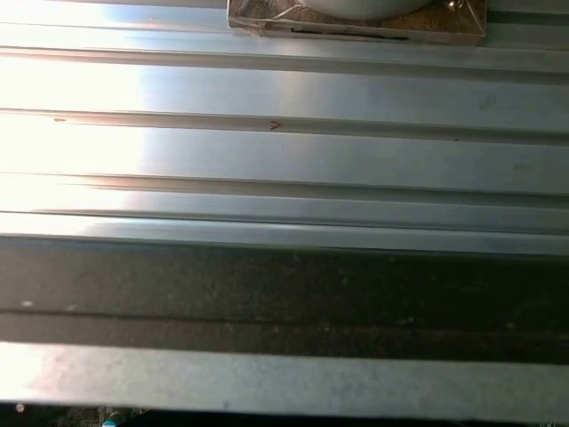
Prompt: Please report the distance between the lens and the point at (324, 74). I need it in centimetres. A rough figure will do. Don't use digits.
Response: twenty-two centimetres

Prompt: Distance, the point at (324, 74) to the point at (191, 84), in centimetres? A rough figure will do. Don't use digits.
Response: eight centimetres

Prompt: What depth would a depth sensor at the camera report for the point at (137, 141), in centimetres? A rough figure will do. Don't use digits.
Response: twenty-two centimetres

